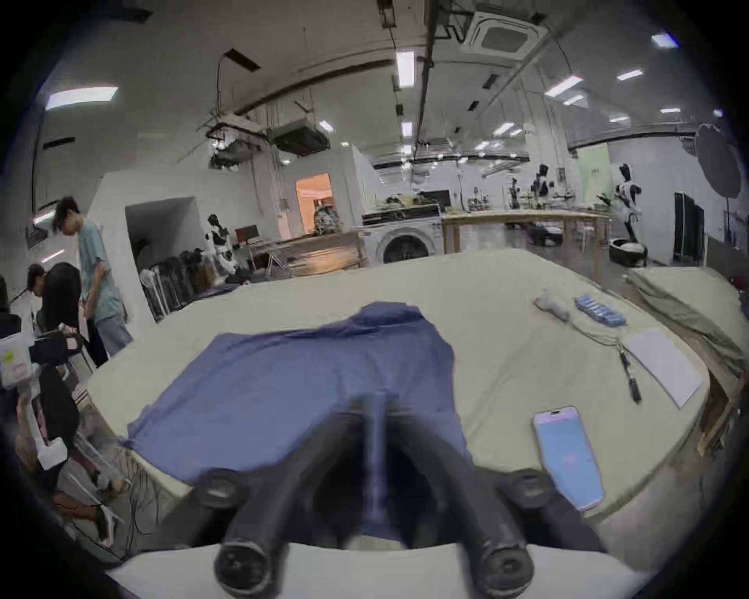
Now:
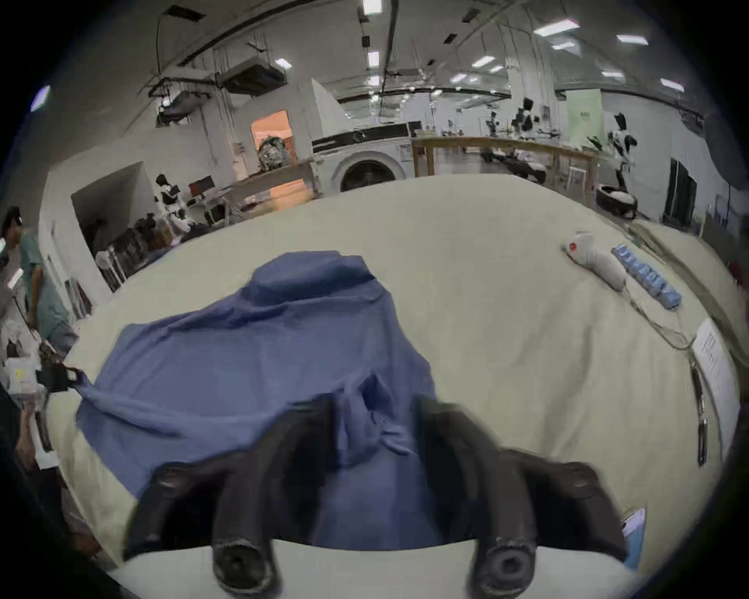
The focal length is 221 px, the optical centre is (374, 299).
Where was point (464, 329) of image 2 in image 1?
[465, 338]
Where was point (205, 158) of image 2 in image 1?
[252, 207]
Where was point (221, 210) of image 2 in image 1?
[264, 259]
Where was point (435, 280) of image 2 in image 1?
[453, 319]
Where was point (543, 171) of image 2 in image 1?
[560, 234]
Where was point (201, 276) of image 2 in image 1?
[291, 310]
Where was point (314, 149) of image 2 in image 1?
[363, 222]
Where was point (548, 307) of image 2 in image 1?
[511, 330]
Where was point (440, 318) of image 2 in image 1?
[454, 334]
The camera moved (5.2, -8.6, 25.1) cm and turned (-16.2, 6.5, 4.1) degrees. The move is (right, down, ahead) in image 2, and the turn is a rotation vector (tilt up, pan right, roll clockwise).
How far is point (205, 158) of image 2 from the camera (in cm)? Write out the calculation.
Same point in image 1: (252, 207)
Lens distortion: too large to triangulate
Depth by eye ≈ 388.2 cm
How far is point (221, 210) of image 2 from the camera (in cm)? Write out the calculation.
Same point in image 1: (264, 259)
Lens distortion: too large to triangulate
Depth by eye ≈ 436.1 cm
